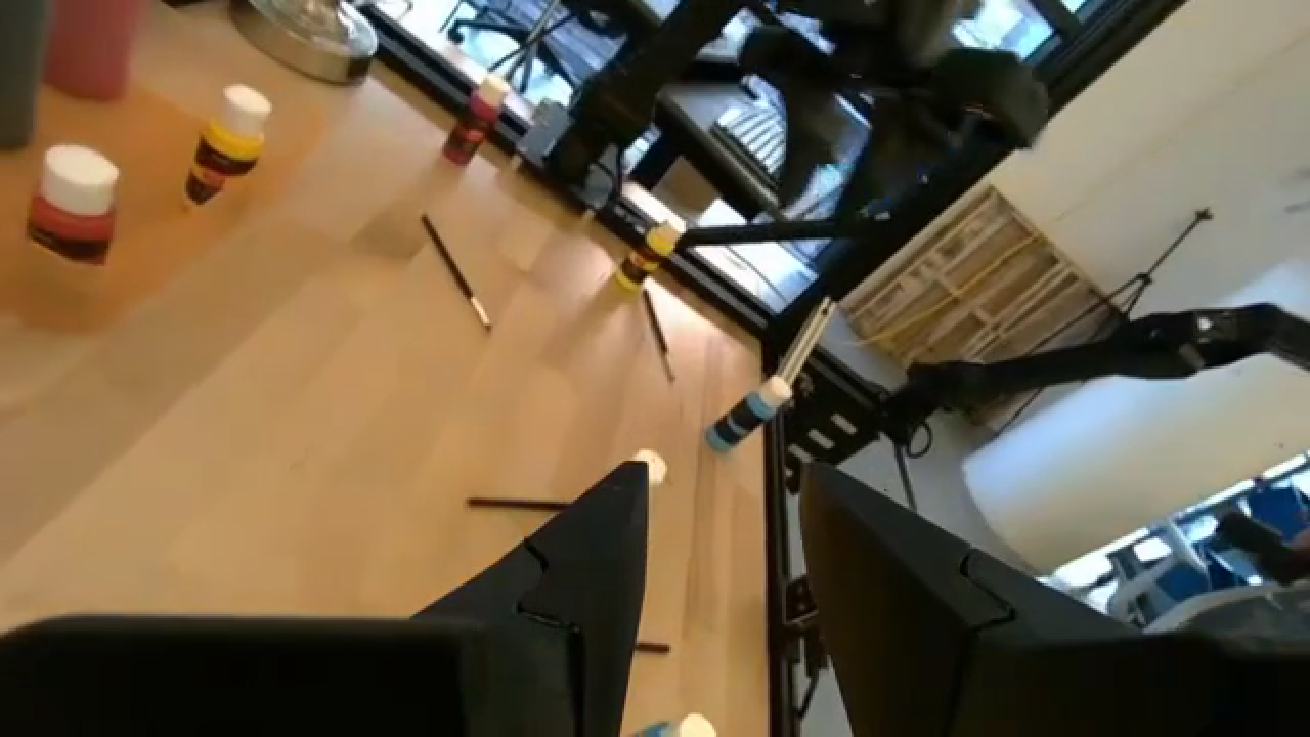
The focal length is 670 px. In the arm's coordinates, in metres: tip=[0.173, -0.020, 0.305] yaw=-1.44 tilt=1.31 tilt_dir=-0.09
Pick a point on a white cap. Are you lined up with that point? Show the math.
White cap: at (78, 175)
Going straight down, the gripper lands: below the image
Offset right in the image ≈ -0.202 m
Offset up in the image ≈ 0.234 m
Image right, in the arm's axes = (cos(yaw), sin(yaw)) = (cos(-1.44), sin(-1.44)) = (0.130, -0.991)
Image up, in the arm's axes = (-sin(yaw), cos(yaw)) = (0.991, 0.130)
Move = offset right · image right + offset up · image up = -0.202 · (0.130, -0.991) + 0.234 · (0.991, 0.130) = (0.206, 0.231) m
Target = tip + move = (0.173, -0.020) + (0.206, 0.231) = (0.379, 0.211) m
Length of the move = √(0.206² + 0.231²) = 0.310 m
Lined up (within 0.02 m)? 0.310 ≥ 0.02, so no
